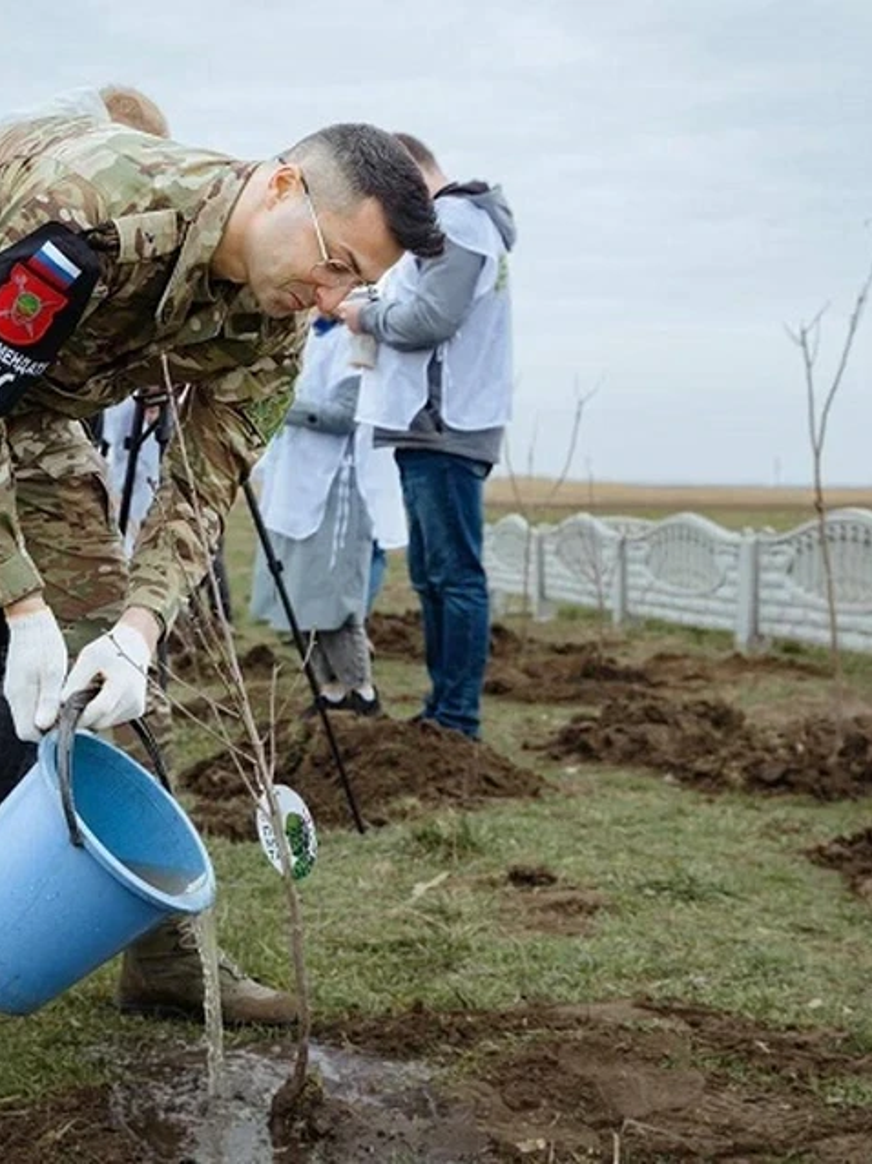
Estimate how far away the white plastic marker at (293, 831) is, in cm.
290.8
